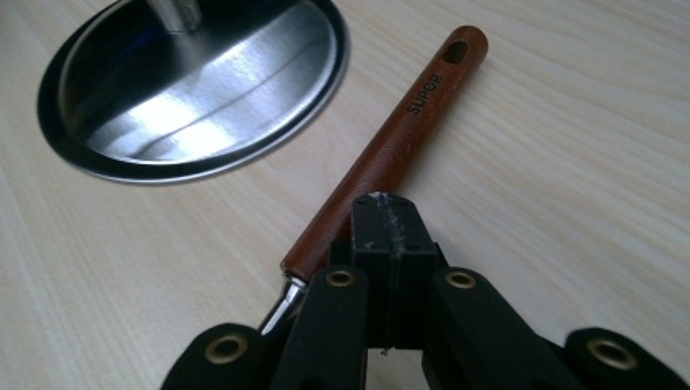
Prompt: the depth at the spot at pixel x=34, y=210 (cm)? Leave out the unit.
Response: 13.7

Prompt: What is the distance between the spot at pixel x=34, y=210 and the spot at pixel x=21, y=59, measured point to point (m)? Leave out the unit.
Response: 0.103

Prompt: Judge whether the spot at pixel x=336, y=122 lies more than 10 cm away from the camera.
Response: yes

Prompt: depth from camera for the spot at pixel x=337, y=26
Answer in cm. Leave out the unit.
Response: 17.2

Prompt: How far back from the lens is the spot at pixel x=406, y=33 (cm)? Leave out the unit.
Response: 17.2

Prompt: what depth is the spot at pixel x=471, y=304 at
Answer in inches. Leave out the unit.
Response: 2.4

